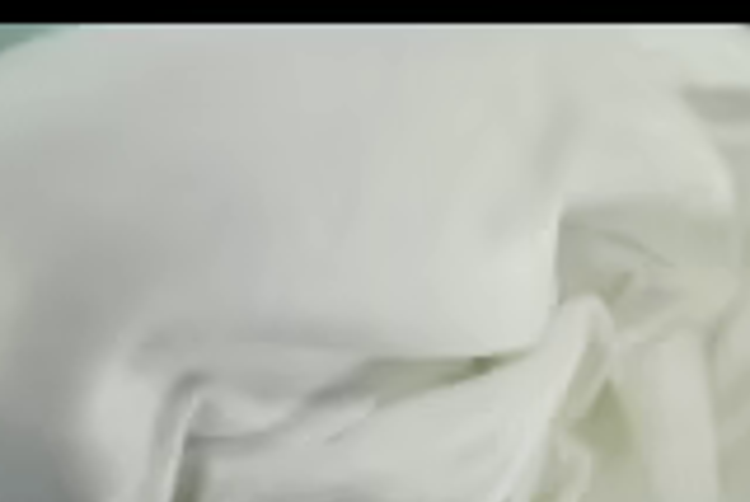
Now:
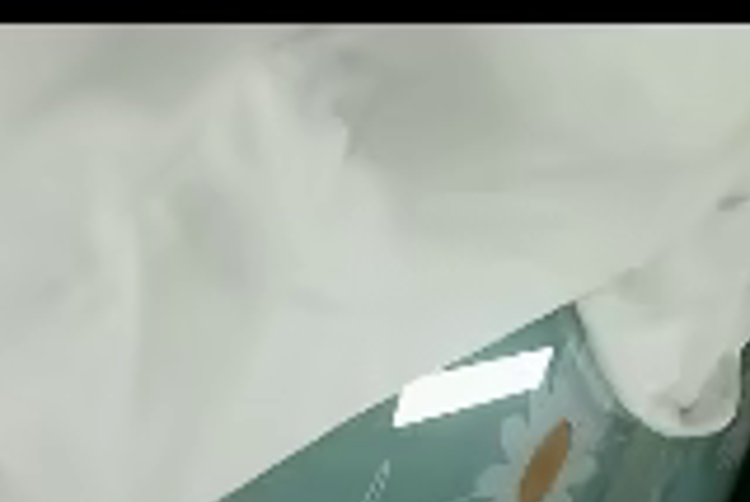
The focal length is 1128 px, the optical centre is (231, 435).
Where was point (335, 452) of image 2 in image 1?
out of view
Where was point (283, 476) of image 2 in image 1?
out of view
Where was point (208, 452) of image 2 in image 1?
out of view
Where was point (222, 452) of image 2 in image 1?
out of view
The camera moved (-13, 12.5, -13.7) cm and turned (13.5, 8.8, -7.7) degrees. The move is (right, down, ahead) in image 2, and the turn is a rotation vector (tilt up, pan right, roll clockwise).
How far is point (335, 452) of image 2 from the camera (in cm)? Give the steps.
In image 1: out of view, so can't triangulate
Estimated depth ≈ 30.5 cm
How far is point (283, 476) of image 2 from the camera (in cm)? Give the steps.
In image 1: out of view, so can't triangulate
Estimated depth ≈ 29.0 cm
